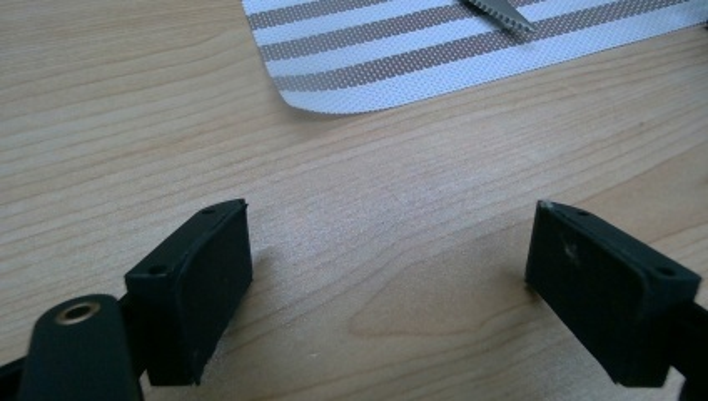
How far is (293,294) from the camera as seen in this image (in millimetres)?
100

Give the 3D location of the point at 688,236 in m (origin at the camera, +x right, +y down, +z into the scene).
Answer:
(0.104, 0.011, 0.112)

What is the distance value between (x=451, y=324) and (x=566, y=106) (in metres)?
0.096

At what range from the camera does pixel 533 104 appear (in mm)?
136

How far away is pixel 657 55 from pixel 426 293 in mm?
147

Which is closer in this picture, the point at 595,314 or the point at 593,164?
the point at 595,314

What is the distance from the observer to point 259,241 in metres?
0.108

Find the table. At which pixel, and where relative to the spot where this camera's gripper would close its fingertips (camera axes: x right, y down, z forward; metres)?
(126, 126), offset (-0.090, -0.034, 0.014)

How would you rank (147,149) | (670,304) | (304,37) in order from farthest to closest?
(304,37)
(147,149)
(670,304)

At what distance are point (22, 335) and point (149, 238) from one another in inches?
1.46

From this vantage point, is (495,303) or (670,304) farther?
(495,303)

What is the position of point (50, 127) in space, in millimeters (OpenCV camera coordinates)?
(-106, -26, 126)

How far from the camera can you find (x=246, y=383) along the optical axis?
3.52 inches

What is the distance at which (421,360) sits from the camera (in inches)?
3.66

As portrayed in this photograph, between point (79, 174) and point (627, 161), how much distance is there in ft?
0.606

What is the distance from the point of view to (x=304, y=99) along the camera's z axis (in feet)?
0.421

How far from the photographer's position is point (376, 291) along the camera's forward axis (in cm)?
10.1

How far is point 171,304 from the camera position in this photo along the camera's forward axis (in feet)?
0.205
